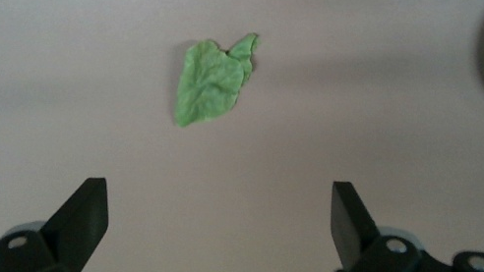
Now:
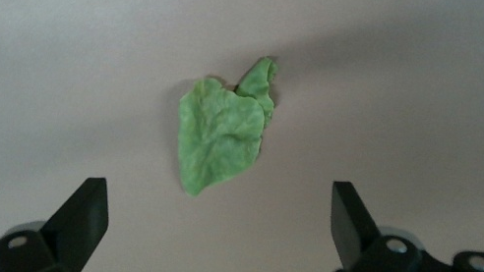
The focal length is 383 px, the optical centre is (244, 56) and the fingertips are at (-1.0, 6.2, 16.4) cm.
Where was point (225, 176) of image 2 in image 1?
[207, 117]
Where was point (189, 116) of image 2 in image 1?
[191, 63]
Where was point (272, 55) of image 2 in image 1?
[257, 32]
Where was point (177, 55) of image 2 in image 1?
[189, 20]
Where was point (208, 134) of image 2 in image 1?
[201, 80]
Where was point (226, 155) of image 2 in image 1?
[211, 100]
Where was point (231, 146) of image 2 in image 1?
[216, 94]
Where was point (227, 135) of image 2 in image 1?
[214, 84]
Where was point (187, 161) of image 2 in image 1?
[182, 97]
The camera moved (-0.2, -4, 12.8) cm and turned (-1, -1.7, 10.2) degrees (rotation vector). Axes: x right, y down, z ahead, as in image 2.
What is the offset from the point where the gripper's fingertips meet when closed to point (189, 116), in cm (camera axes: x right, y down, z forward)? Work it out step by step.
Match in image 1: (191, 63)
Lens distortion: small
Without the rotation = (191, 63) rotated by (1, 1.7, -10.2) degrees = (204, 65)
Shift in y = 65 - 116 = -51 px
Pixels from centre = 65 - 56 = 9 px
Depth = (focal length * move down - pixels from centre * move ahead) / shift = (383 * (-4) - 9 * 12.8) / (-51) = (-1532 - 115.2) / (-51) = -1647.2 / (-51) = 32.3 cm
Right of the camera = (x - centre x) * depth / focal length = (189 - 244) * 32.3 / 383 = -4.6 cm
Down from the camera = (y - centre y) * depth / focal length = (116 - 56) * 32.3 / 383 = 5.1 cm
From the fingertips = (right, down, depth) - fingertips = (-4.6, 5.1, 32.3) - (-1.0, 6.2, 16.4) = (-3.6, -1.1, 15.9) cm
Between the fingers? no
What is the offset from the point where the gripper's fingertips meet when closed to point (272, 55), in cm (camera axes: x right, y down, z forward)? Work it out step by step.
Match in image 1: (257, 32)
Lens distortion: small
Without the rotation = (257, 32) rotated by (1, 1.7, -10.2) degrees = (263, 22)
Shift in y = 22 - 55 = -33 px
Pixels from centre = 22 - 56 = -34 px
Depth = (focal length * move down - pixels from centre * move ahead) / shift = (383 * (-4) - (-34) * 12.8) / (-33) = (-1532 - (-435.2)) / (-33) = -1096.8 / (-33) = 33.2 cm
Right of the camera = (x - centre x) * depth / focal length = (272 - 244) * 33.2 / 383 = 2.4 cm
Down from the camera = (y - centre y) * depth / focal length = (55 - 56) * 33.2 / 383 = -0.1 cm
From the fingertips = (right, down, depth) - fingertips = (2.4, -0.1, 33.2) - (-1.0, 6.2, 16.4) = (3.4, -6.3, 16.8) cm
Between the fingers? no
